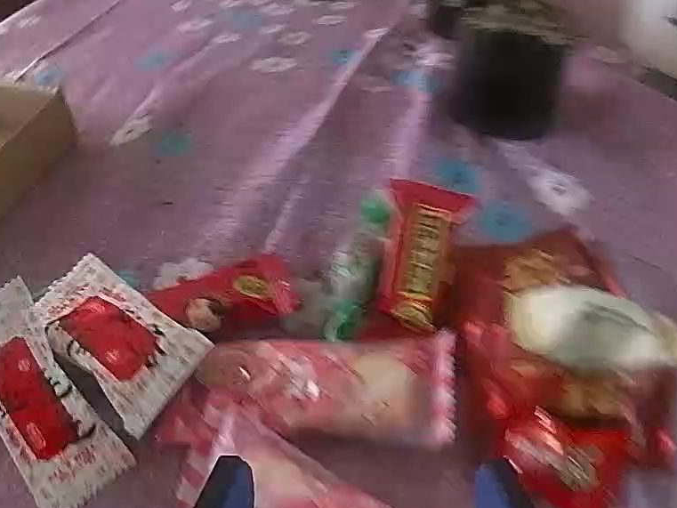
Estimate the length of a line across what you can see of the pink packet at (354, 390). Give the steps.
Physical size ≈ 8.8 cm
Endpoints: (189, 390), (454, 390)
Size in the image = 454 - 189 = 265 px
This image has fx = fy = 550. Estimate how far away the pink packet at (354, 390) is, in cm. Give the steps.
Distance = focal length * physical size / size in the image = 550 * 8.8 / 265 = 18.3 cm
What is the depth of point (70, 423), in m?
0.16
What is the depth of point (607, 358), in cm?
15.8
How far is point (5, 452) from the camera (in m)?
0.17
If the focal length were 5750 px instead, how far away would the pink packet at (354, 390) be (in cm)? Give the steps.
Distance = focal length * physical size / size in the image = 5750 * 8.8 / 265 = 190.9 cm
